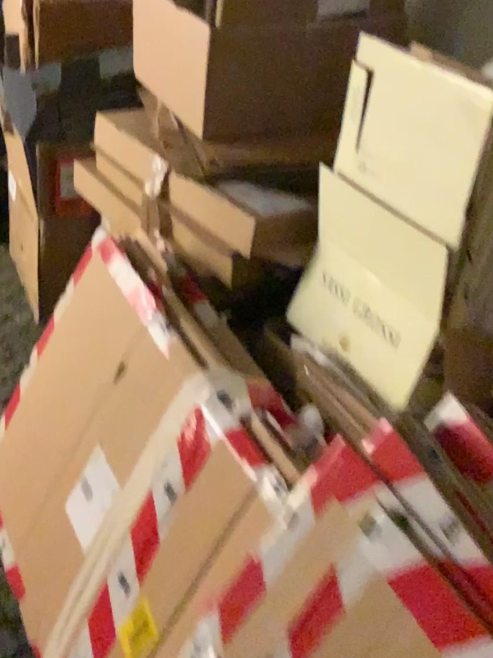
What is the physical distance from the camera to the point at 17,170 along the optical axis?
7.78 ft

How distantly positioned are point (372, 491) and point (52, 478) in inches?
33.9

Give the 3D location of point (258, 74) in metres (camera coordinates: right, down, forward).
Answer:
(0.02, -0.43, 1.54)

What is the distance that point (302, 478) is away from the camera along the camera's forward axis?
92 centimetres

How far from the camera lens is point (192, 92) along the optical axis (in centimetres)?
158

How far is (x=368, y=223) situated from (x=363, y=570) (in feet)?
2.32

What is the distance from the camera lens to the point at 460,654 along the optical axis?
2.30 ft

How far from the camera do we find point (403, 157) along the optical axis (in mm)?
1293

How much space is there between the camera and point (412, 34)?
5.82ft

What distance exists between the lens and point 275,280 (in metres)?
1.60

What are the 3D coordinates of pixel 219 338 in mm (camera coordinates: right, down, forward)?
(-47, 14, 1566)

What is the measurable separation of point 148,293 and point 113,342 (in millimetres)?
101

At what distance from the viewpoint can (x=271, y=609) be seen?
85cm

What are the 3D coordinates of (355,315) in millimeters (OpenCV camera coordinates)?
(166, -21, 1434)

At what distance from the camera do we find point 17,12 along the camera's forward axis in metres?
2.70
